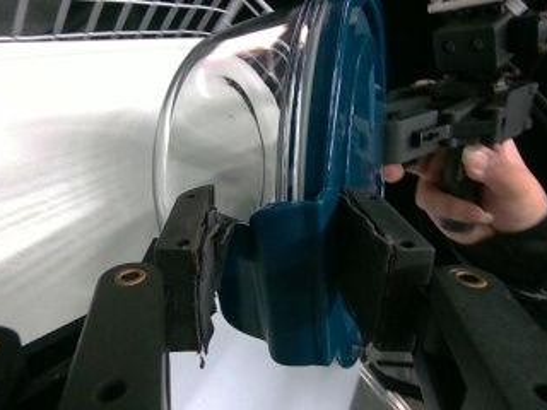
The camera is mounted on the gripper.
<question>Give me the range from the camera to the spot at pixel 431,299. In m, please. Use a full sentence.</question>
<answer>Judging by eye, the spot at pixel 431,299 is 0.071 meters from the camera.</answer>
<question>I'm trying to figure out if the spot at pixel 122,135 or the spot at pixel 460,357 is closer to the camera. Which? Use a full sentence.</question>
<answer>Of the spot at pixel 122,135 and the spot at pixel 460,357, the one in front from the camera's view is the spot at pixel 460,357.</answer>
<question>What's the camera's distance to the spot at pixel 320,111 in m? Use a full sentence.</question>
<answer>The spot at pixel 320,111 is at a depth of 0.105 meters.</answer>
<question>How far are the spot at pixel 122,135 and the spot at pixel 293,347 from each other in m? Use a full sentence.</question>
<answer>The spot at pixel 122,135 and the spot at pixel 293,347 are 0.423 meters apart.</answer>
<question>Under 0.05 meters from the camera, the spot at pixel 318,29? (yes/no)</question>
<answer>no</answer>
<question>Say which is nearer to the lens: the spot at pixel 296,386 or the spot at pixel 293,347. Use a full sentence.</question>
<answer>The spot at pixel 296,386 and the spot at pixel 293,347 differ in depth, and the closer of them is the spot at pixel 293,347.</answer>
